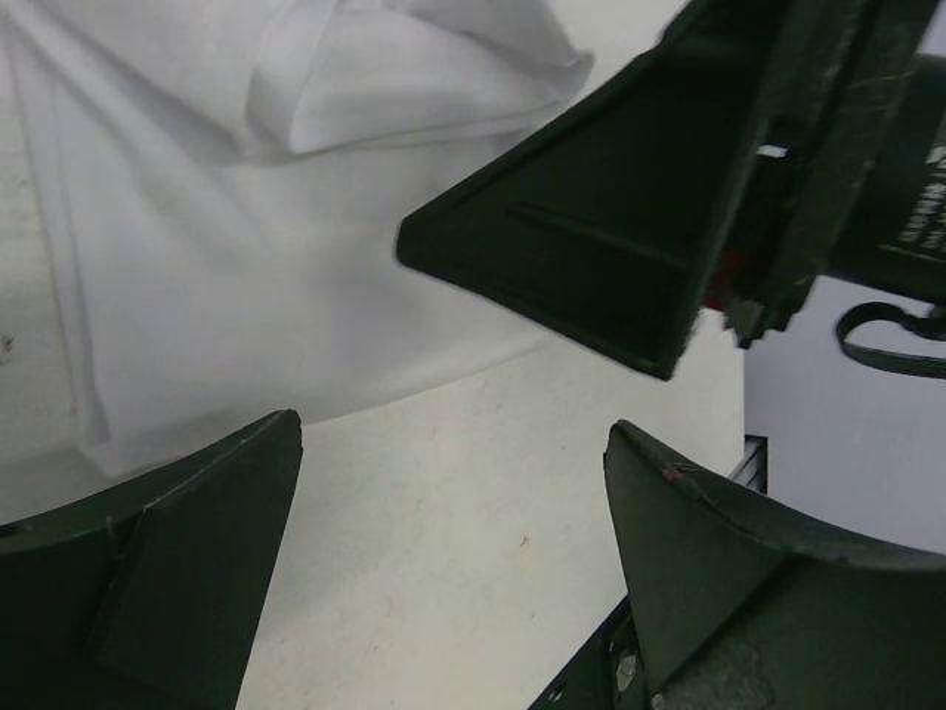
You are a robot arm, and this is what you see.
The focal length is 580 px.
What's the sideways correction so the jaws line up with the white cloth at [231, 284]?
7.5 cm to the left

How far away does the white cloth at [231, 284] sit from the point where this was shot?
About 19.3 cm

